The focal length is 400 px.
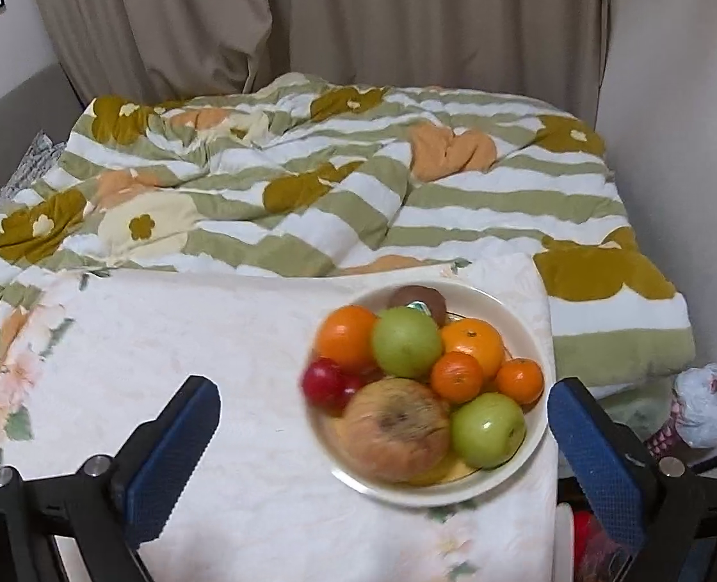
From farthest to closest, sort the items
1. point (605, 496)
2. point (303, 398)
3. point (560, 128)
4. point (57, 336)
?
point (560, 128) → point (57, 336) → point (303, 398) → point (605, 496)

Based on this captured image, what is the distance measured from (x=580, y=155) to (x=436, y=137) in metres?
0.361

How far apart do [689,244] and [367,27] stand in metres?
1.167

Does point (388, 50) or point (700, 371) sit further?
point (388, 50)

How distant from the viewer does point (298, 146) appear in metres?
0.938

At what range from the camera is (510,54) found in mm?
1101

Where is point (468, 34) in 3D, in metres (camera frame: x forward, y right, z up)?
(1.075, 0.357, 0.853)

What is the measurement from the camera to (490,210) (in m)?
0.733

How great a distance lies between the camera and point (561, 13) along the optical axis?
92.1 centimetres

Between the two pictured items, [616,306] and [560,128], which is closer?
[616,306]

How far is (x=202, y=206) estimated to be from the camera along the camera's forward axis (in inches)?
31.55

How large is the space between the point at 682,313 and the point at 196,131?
120.6 centimetres

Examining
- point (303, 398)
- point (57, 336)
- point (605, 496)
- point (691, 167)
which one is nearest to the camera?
point (605, 496)

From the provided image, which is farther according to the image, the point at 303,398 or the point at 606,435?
the point at 303,398

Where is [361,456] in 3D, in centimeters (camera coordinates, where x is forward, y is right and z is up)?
(23.7, 0.1, -10.6)

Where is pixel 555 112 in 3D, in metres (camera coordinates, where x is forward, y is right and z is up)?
(0.978, 0.582, 0.530)

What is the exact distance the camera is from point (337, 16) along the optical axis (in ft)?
3.624

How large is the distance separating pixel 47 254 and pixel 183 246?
0.488m

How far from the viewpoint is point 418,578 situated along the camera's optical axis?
8.69 inches

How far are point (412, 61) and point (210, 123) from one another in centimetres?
71.9

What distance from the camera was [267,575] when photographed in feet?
0.755

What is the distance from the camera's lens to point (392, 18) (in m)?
1.088

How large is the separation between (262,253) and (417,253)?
0.254 metres
